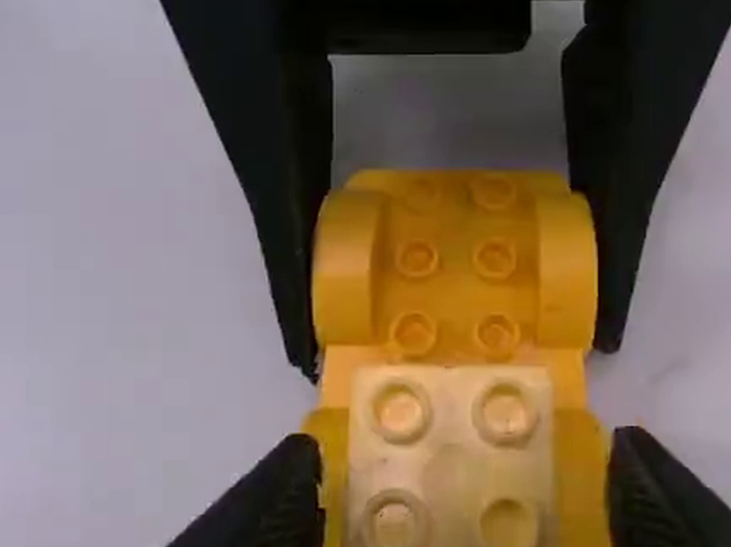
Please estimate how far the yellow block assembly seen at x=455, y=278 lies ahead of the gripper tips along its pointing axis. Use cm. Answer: 4.6
